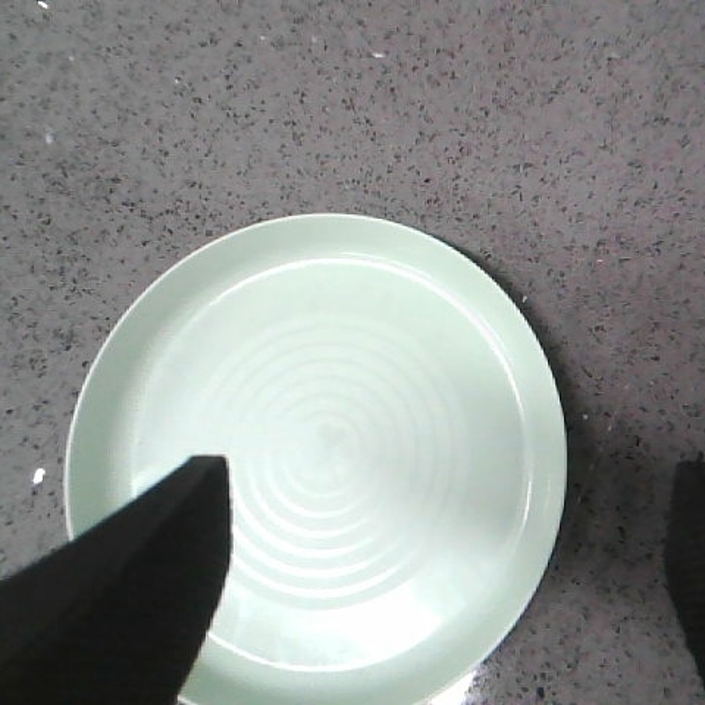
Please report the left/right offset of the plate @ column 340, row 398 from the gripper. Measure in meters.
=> 0.044 m to the left.
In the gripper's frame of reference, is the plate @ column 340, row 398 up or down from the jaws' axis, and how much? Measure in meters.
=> You'd move 0.060 m down.
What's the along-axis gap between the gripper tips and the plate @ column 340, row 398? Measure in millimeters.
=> Close to 159 mm.
